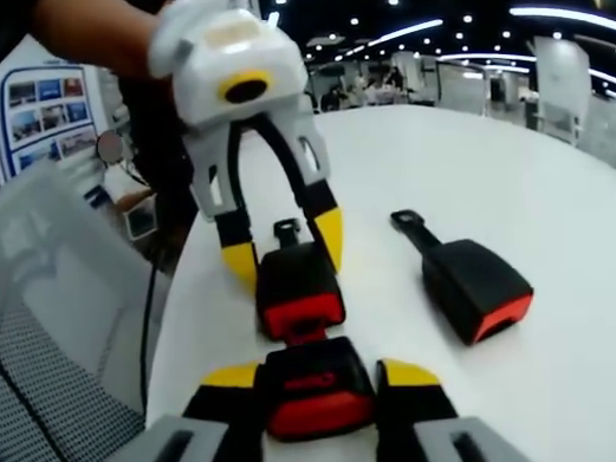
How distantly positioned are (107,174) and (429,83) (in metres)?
5.97

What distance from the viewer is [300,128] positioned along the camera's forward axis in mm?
161

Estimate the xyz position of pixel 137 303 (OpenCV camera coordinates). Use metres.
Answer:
(-0.153, 0.060, 0.178)

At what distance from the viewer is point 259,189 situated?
1.286 feet

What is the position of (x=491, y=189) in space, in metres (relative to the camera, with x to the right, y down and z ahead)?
(0.242, -0.062, 0.264)

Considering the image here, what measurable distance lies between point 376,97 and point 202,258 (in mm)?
5863

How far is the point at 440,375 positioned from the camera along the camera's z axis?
10.2cm

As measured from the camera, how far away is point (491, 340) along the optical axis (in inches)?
4.22

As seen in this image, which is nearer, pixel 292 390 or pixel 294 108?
pixel 292 390

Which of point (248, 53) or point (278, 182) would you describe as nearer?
point (248, 53)

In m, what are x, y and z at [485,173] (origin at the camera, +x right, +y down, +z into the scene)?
(0.276, -0.099, 0.313)

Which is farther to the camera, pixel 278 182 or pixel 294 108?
pixel 278 182

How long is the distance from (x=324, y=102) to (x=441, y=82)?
9.130ft

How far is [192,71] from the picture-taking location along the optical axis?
75 millimetres

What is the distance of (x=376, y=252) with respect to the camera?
201 mm

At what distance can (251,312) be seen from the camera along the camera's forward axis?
170mm

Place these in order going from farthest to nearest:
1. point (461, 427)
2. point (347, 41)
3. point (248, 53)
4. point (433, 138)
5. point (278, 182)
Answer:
1. point (347, 41)
2. point (433, 138)
3. point (278, 182)
4. point (248, 53)
5. point (461, 427)

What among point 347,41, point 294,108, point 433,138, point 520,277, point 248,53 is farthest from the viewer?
point 347,41

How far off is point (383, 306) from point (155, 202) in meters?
1.66

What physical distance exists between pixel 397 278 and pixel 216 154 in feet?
0.50

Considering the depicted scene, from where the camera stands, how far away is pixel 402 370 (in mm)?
87

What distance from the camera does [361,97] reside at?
16.558 ft

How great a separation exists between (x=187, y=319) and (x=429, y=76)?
626.7 centimetres
